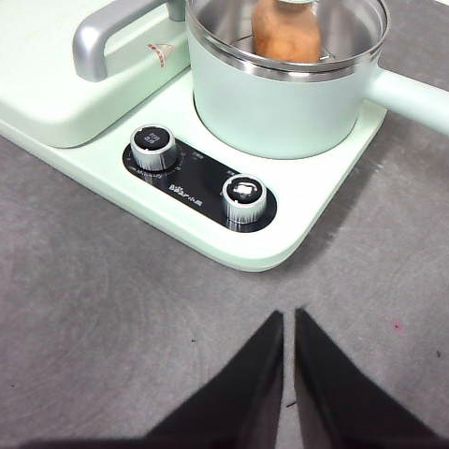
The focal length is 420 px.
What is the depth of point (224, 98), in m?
0.325
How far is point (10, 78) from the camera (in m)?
0.330
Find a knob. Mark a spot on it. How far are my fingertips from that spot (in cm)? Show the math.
Where the fingertips would meet: at (290, 324), depth ~ 12.3 cm
Knob: at (152, 142), depth ~ 32.7 cm
Ahead = object depth - fingertip depth = 32.7 - 12.3 = 20.4 cm
Right of the fingertips ~ -10.6 cm
Down from the fingertips ~ -9.2 cm
Distance = sqrt(ahead**2 + right**2 + down**2) = sqrt(20.4**2 + (-10.6)**2 + (-9.2)**2) = 24.8 cm
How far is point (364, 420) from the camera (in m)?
0.070
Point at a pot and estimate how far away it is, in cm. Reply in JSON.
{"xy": [276, 109], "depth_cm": 31.5}
